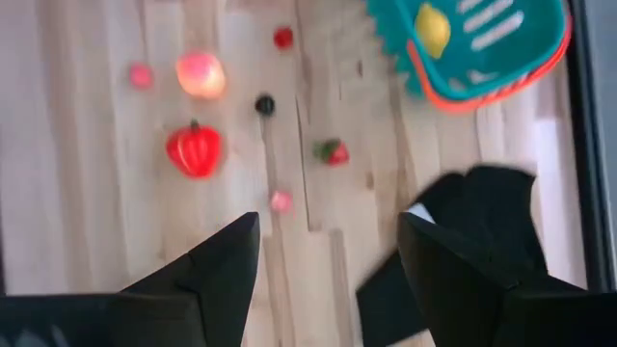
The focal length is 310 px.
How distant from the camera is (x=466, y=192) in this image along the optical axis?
400mm

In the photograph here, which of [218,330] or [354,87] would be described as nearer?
[218,330]

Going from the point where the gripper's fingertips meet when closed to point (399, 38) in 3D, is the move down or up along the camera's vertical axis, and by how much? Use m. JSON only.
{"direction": "up", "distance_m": 0.162}

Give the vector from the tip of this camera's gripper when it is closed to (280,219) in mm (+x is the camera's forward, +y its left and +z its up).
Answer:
(279, 44, -40)

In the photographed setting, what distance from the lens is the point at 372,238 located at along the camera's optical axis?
0.395 m

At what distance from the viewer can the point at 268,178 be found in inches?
15.26

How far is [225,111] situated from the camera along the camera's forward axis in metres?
0.385

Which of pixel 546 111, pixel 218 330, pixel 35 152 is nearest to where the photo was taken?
pixel 218 330

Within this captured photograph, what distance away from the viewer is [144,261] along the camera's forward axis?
376 mm

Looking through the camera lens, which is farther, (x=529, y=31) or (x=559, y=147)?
(x=559, y=147)

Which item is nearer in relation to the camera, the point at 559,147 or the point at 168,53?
the point at 168,53

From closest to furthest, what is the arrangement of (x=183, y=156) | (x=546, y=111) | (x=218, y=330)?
(x=218, y=330), (x=183, y=156), (x=546, y=111)

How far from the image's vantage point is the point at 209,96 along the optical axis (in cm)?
36.9

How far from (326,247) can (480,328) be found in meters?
0.333

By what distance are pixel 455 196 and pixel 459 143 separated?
0.069 metres

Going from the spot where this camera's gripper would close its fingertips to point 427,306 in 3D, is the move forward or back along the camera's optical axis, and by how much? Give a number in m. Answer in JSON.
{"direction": "back", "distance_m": 0.023}

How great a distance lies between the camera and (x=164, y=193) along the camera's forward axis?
379 mm

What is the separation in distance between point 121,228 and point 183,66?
0.206 meters

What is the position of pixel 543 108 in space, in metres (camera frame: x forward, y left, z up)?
(0.412, -0.314, 0.085)

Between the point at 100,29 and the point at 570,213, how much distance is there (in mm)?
644

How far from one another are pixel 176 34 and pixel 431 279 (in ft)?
1.340

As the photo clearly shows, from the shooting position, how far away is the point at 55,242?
368mm

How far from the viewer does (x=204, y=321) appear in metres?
0.062

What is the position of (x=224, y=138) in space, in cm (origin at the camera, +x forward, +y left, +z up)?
(38.5, 10.2, 4.2)

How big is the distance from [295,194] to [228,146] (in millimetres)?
101

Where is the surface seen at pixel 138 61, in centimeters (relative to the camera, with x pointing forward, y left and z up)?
(37.9, 20.6, 13.5)

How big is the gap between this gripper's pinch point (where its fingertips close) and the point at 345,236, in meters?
0.293
